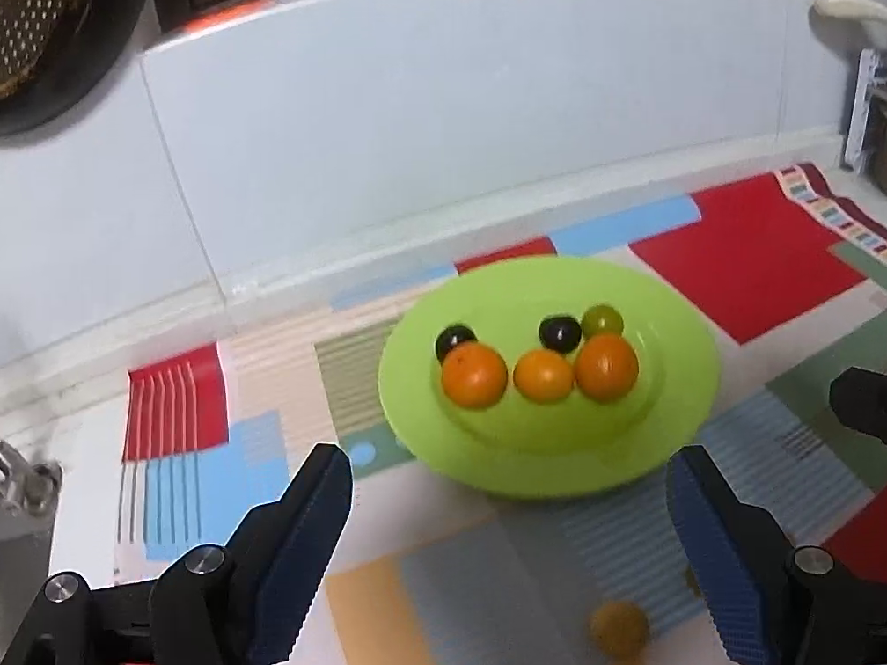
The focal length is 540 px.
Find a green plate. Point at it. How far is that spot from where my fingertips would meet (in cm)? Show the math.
Where the fingertips would meet: pixel (507, 453), depth: about 13.1 cm
Green plate: pixel (516, 448), depth: about 30.3 cm
Ahead = object depth - fingertip depth = 30.3 - 13.1 = 17.2 cm
Right of the fingertips: about 0.5 cm
Down from the fingertips: about 4.3 cm
Straight-line distance = sqrt(ahead^2 + right^2 + down^2) = sqrt(17.2^2 + 0.5^2 + 4.3^2) = 17.7 cm
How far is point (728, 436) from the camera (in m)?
0.301
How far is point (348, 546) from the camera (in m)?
0.265
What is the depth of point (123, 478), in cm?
28.5
